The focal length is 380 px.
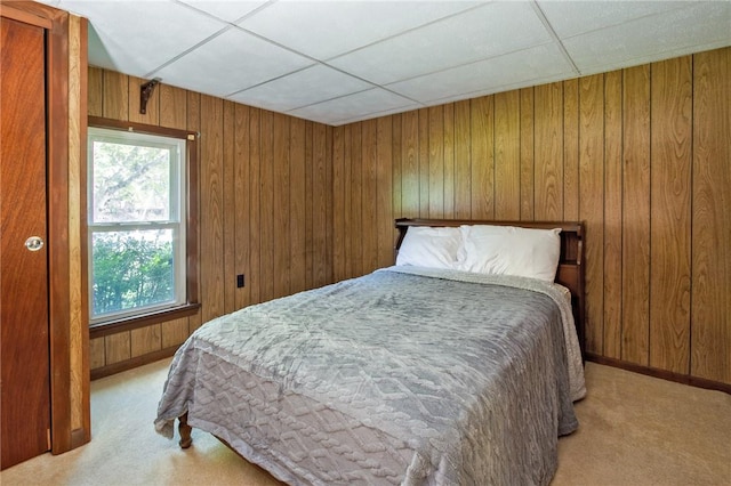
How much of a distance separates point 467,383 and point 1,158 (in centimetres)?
211

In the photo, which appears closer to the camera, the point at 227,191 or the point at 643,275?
the point at 643,275

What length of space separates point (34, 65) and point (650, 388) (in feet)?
12.4

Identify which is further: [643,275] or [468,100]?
[468,100]

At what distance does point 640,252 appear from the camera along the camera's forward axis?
2.58m

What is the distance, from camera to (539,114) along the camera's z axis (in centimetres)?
294

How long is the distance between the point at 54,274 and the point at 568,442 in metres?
2.60

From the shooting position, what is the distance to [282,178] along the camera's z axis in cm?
378

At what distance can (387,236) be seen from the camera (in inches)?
154

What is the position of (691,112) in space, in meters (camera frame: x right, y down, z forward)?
(2.04, -0.82, 2.37)

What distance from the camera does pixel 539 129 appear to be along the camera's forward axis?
295cm

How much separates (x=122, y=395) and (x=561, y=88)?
12.1ft

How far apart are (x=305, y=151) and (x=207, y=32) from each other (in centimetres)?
198

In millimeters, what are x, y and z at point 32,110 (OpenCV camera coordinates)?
(-1509, -603, 1714)

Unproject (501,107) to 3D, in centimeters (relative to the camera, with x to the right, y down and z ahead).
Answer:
(112, -111, 310)

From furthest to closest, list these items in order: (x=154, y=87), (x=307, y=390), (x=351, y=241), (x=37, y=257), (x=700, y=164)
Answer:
(x=351, y=241) → (x=154, y=87) → (x=700, y=164) → (x=37, y=257) → (x=307, y=390)

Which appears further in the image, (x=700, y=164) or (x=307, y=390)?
(x=700, y=164)

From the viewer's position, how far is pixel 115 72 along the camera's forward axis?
2617 mm

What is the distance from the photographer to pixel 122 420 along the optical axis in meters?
2.08

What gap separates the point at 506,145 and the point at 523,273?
1.12 meters

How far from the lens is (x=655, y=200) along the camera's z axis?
2.51 metres

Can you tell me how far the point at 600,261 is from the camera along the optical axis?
2744 millimetres

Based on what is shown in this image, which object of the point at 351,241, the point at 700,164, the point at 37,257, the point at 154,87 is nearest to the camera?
the point at 37,257
